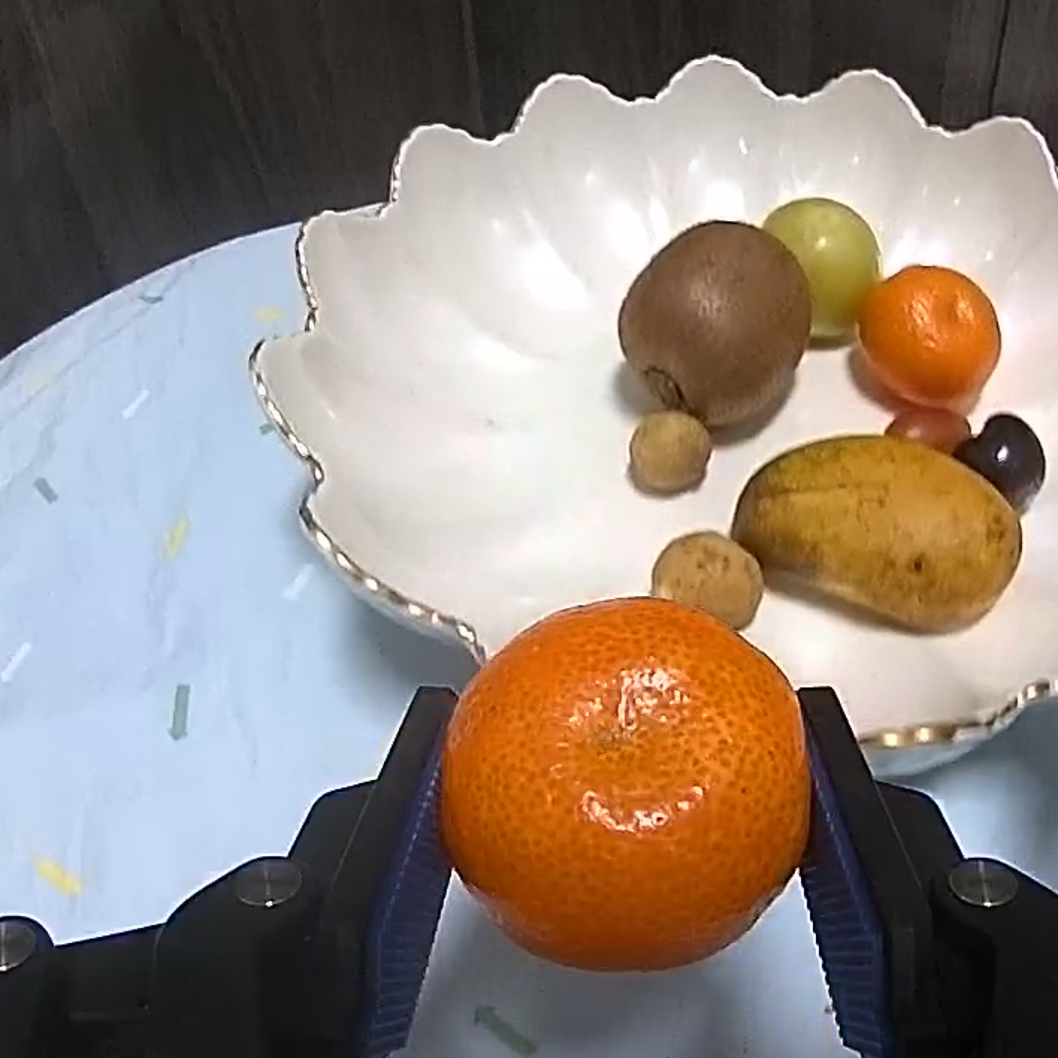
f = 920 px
**Question:** Is it false that the kiwi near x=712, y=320 sits left of the photo's centre?
**Answer:** yes

**Question:** Is it true that the green round fruit near x=821, y=232 is anywhere but the left half of the image?
**Answer:** yes

**Question:** The kiwi would vanish from the frame earliest under a pan in which direction, right or left?
**Answer:** left

**Question:** If the gripper ignored the item closer to the image's bottom edge, which of the green round fruit near x=821, y=232 or the large orange near x=629, y=752 would it pick?
**Answer:** the green round fruit

**Question:** If this were one lens of a stereo pair, which would show the larger disparity between left and right images: the kiwi or the large orange near x=629, y=752?
**Answer:** the large orange

